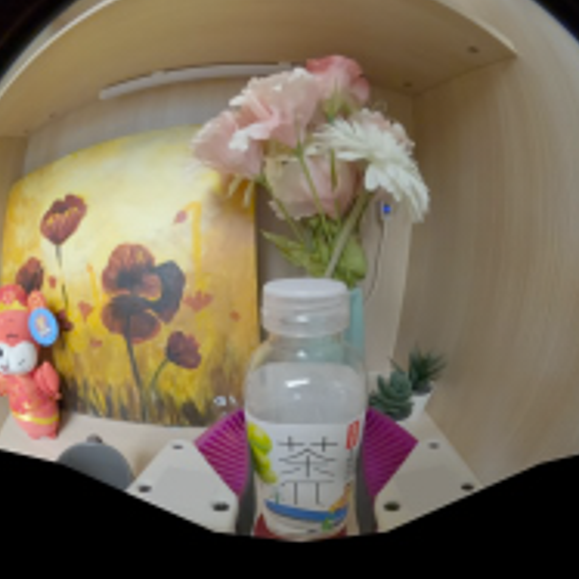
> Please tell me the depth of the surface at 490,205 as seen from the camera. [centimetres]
~22.5 centimetres
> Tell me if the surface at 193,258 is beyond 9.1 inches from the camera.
yep
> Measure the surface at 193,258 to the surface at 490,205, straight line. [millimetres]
~344 millimetres
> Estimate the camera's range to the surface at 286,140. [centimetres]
~18.8 centimetres
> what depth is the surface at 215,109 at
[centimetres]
~31.0 centimetres
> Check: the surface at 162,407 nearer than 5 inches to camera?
nope
